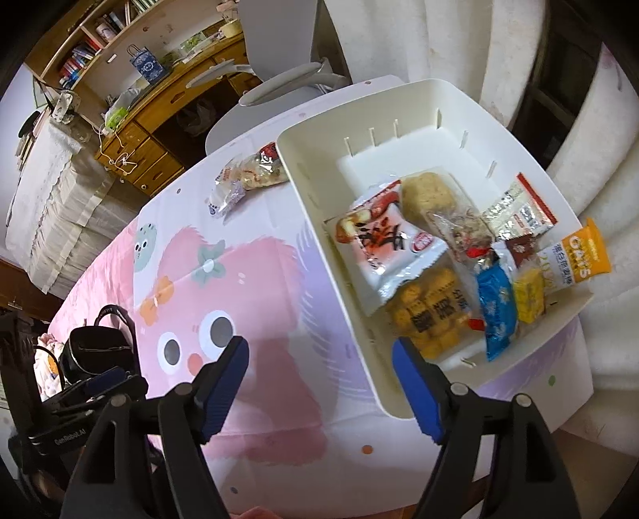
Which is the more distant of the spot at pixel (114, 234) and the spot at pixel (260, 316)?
The spot at pixel (114, 234)
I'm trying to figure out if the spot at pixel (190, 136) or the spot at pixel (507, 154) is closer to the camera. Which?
The spot at pixel (507, 154)
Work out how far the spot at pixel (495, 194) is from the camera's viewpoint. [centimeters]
Roughly 24.2 cm
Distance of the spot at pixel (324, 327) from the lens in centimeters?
Roughly 26.7 cm
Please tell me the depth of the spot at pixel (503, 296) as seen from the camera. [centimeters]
Roughly 15.7 cm
